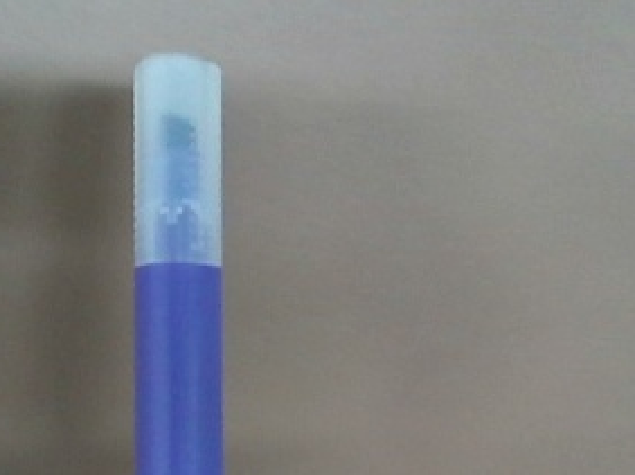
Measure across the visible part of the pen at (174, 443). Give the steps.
Real size ≈ 1.4 cm
Endpoints: (136, 443), (221, 443)
Size in pixels = 221 - 136 = 85 px
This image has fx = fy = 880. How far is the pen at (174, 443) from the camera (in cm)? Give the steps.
Depth = focal length · real size / size in pixels = 880 · 1.4 / 85 = 14.5 cm
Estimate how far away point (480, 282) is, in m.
0.235
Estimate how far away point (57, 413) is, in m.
0.224
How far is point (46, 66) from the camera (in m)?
0.188
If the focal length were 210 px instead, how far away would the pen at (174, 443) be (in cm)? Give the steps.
Depth = focal length · real size / size in pixels = 210 · 1.4 / 85 = 3.5 cm
